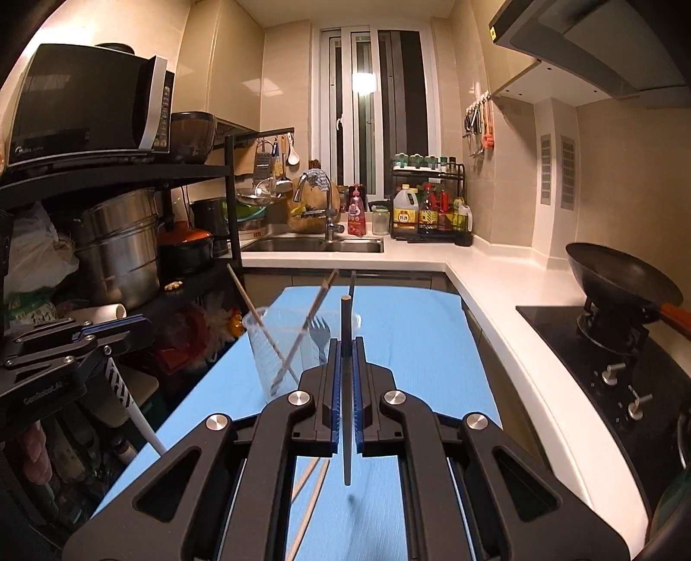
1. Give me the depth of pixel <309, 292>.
82.2cm.
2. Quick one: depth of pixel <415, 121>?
133.3cm.
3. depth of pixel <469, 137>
109.6cm.
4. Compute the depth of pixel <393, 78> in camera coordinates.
125.1cm.
